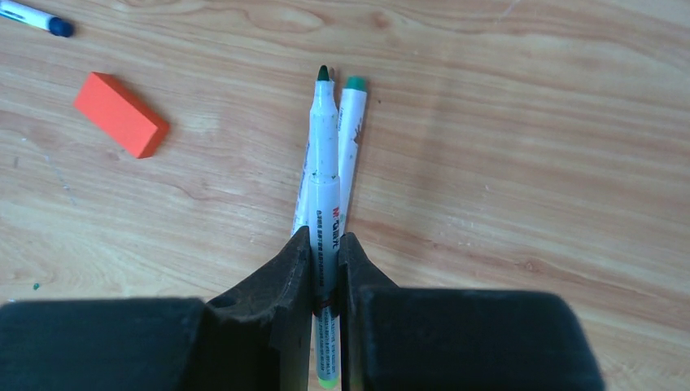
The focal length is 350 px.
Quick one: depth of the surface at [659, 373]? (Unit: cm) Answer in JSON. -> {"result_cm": 20.0}
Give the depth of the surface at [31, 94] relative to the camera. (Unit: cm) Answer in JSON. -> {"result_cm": 22.0}
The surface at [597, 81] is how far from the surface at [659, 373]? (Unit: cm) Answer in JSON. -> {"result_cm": 17.1}
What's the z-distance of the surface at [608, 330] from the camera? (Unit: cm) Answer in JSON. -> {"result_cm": 19.9}
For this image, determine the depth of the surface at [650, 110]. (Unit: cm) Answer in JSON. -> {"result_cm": 17.7}
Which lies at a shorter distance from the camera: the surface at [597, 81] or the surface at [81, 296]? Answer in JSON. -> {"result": "surface at [597, 81]"}
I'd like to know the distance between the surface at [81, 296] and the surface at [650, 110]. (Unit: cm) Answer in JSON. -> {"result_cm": 36.5}
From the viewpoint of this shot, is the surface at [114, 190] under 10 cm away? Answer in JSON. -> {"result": false}
